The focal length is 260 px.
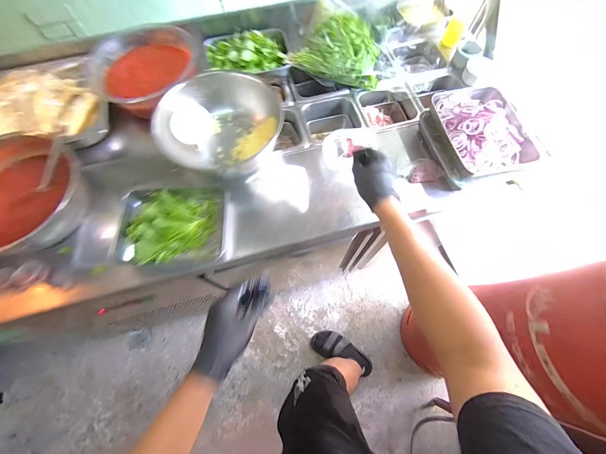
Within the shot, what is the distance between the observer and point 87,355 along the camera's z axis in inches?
49.55

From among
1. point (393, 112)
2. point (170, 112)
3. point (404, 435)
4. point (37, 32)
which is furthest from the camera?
point (37, 32)

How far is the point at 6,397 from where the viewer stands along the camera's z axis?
45.75 inches

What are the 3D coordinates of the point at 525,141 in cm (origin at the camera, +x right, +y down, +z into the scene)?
(53.8, -20.7, 63.4)

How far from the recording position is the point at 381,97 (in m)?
0.794

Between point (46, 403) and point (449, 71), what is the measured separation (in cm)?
210.1

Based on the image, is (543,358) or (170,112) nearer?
(543,358)

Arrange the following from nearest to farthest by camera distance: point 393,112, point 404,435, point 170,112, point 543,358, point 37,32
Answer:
point 543,358 < point 170,112 < point 393,112 < point 404,435 < point 37,32

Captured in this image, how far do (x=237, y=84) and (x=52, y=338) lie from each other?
4.841 feet

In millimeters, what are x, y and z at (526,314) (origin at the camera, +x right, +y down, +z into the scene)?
(496, 195, 580)

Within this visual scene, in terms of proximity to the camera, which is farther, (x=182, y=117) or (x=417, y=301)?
(x=182, y=117)

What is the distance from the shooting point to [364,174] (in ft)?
1.618

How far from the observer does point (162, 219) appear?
61.2 cm

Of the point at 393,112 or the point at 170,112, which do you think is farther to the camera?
the point at 393,112

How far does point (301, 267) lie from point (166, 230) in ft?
2.878

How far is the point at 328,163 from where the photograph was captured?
2.329ft

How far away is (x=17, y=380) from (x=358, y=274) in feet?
5.491

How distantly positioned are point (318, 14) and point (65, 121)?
2.709ft

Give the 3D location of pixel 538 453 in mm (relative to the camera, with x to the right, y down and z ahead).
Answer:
(188, 181, 209)

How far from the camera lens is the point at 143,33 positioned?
0.790 meters

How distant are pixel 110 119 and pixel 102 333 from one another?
106.7 centimetres

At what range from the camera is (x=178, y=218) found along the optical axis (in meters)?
0.626

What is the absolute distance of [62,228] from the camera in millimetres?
617
